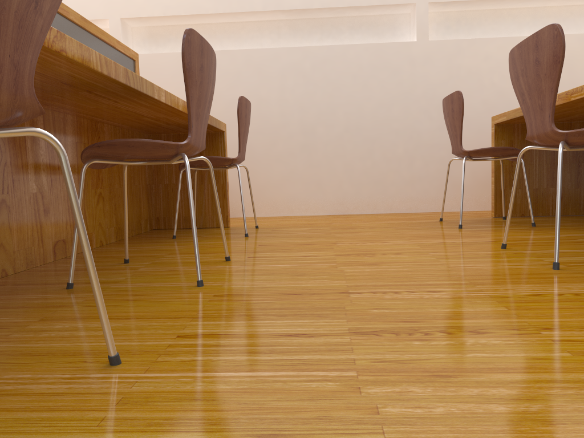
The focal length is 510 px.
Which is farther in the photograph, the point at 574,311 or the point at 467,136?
the point at 467,136

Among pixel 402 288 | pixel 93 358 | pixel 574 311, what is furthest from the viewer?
pixel 402 288

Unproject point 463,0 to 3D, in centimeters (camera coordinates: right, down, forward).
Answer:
(119, -152, 351)

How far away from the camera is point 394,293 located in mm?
1198

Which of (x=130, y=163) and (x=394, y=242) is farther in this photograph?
(x=394, y=242)

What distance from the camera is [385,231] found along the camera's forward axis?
252cm

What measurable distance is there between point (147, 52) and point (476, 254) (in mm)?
3097

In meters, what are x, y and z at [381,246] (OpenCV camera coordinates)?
(0.35, 0.11, 1.98)

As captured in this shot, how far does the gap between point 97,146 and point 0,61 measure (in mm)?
815

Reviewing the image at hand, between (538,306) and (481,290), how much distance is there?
6.8 inches

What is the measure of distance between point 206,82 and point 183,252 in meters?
0.75

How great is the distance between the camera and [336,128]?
3.64 meters

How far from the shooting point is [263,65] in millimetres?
3627

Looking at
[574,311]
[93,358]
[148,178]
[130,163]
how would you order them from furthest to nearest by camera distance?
[148,178] > [130,163] > [574,311] > [93,358]

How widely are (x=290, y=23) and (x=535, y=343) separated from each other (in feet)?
11.3

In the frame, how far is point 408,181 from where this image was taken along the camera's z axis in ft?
11.9

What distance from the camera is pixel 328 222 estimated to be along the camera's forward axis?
10.2ft

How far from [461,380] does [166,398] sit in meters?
0.39

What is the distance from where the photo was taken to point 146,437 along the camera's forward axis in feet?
1.83

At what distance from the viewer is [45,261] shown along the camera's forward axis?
182 cm

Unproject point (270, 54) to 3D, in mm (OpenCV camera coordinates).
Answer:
(-157, -1177, 3617)

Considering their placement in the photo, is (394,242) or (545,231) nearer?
(394,242)

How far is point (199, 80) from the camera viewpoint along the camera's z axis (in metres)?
1.43
